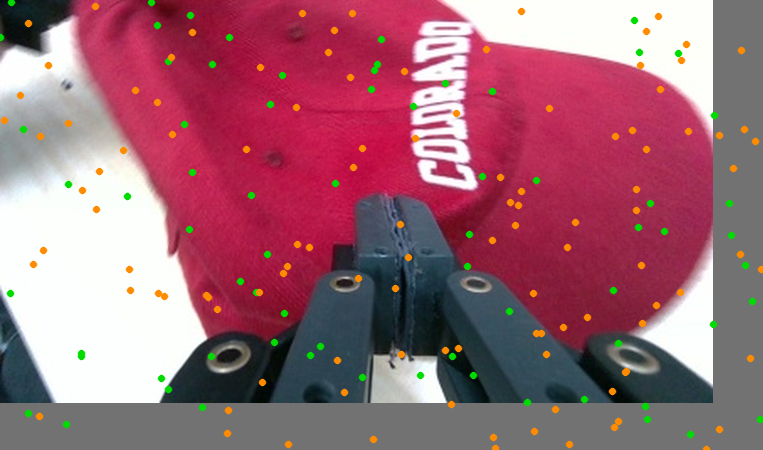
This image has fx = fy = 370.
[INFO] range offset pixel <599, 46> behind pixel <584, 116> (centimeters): 3
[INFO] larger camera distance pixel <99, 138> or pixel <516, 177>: pixel <99, 138>
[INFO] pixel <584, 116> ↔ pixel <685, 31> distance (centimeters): 9
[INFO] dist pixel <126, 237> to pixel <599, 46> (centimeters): 27
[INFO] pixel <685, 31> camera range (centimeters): 20
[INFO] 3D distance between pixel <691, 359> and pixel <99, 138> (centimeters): 31
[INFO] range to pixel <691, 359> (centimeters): 13
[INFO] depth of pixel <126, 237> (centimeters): 18
